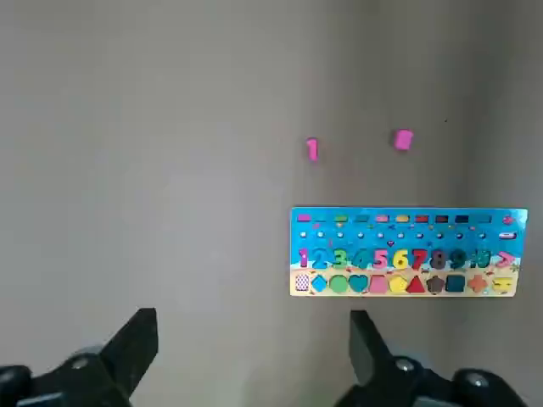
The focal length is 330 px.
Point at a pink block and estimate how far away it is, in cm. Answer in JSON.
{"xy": [403, 140], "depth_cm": 58.5}
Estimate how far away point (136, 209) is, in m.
0.63
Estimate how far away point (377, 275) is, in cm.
64.0
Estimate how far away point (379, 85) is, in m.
0.58
